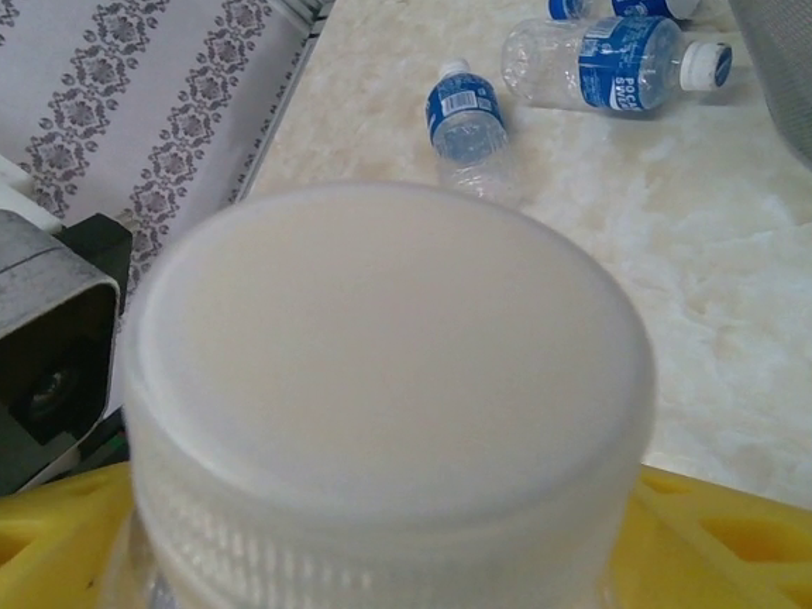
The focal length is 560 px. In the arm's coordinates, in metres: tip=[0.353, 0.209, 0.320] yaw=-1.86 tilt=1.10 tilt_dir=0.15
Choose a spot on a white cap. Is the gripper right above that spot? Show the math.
White cap: pixel (392, 341)
Spot straight below the gripper: (726, 538)
Error right in the picture ≈ 0.023 m, after correcting for the viewing angle (in raw pixels, the point is left of the landing spot)
Error up in the picture ≈ 0.013 m
Picture right, in the arm's axes = (cos(yaw), sin(yaw)) = (cos(-1.86), sin(-1.86)) = (-0.285, -0.958)
Picture up, in the arm's axes = (-sin(yaw), cos(yaw)) = (0.958, -0.285)
Move = error right · picture right + error up · picture up = 0.023 · (-0.285, -0.958) + 0.013 · (0.958, -0.285) = (0.006, -0.026) m
New position = tip + move = (0.353, 0.209) + (0.006, -0.026) = (0.359, 0.183) m
Length of the move = √(0.006² + (-0.026)²) = 0.027 m
Lined up (within 0.02 m)? 0.027 ≥ 0.02, so no
